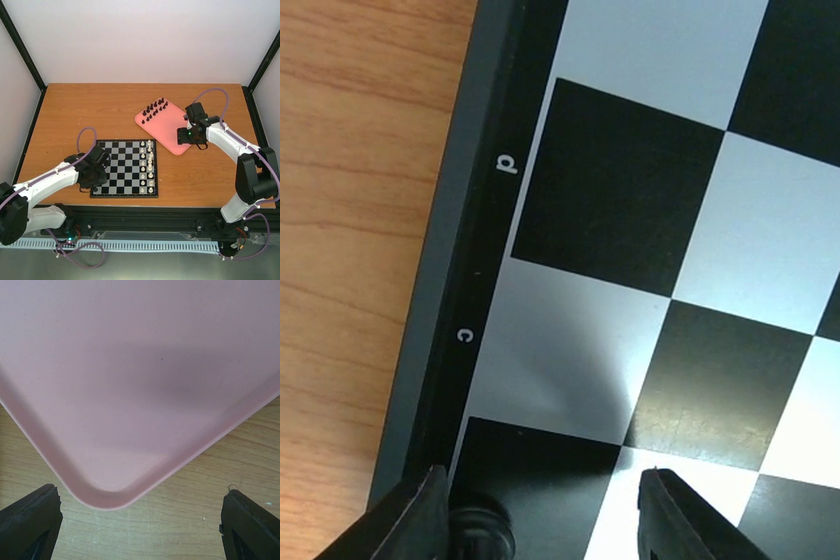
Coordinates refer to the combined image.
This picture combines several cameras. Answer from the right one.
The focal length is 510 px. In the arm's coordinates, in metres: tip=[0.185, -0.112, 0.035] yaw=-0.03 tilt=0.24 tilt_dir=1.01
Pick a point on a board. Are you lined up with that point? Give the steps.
Board: at (442, 326)
Spot straight below the gripper: (539, 476)
Error right in the image: about -0.018 m
Error up in the image: about 0.032 m
Image right, in the arm's axes = (cos(yaw), sin(yaw)) = (cos(-0.03), sin(-0.03)) = (1.000, -0.030)
Image up, in the arm's axes = (-sin(yaw), cos(yaw)) = (0.030, 1.000)
Move = error right * image right + error up * image up = -0.018 * (1.000, -0.030) + 0.032 * (0.030, 1.000) = (-0.017, 0.033) m
New position = tip + move = (0.185, -0.112) + (-0.017, 0.033) = (0.168, -0.079) m
Distance to move = sqrt((-0.017)^2 + 0.033^2) = 0.037 m
Lined up (within 0.02 m)? 0.037 >= 0.02, so no
